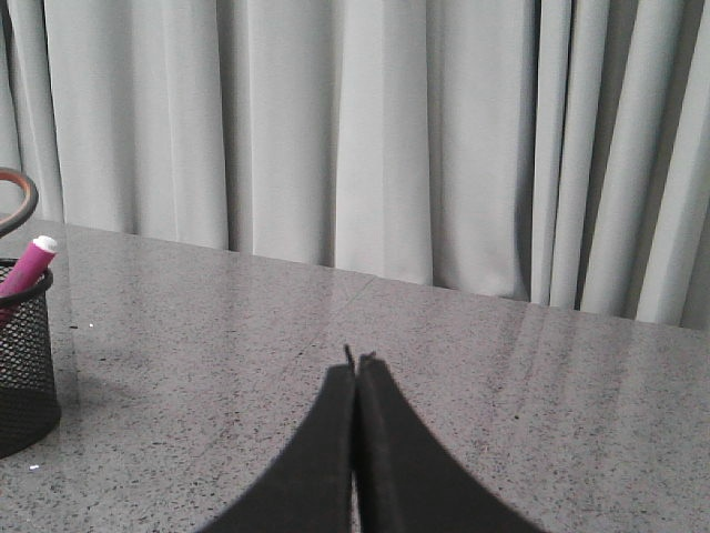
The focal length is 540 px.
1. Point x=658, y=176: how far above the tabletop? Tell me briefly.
Its height is 152 mm.
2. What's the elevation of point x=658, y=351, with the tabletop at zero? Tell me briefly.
Its height is 0 mm.
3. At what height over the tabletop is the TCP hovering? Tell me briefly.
The drop is 150 mm.
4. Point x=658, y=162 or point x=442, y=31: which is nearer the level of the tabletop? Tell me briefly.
Point x=658, y=162 is lower.
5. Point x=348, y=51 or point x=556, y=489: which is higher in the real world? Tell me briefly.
It's point x=348, y=51.
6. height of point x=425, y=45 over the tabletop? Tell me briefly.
It's 271 mm up.
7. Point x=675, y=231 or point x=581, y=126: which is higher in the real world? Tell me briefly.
It's point x=581, y=126.
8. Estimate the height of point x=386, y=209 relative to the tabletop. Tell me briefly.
It's 83 mm up.
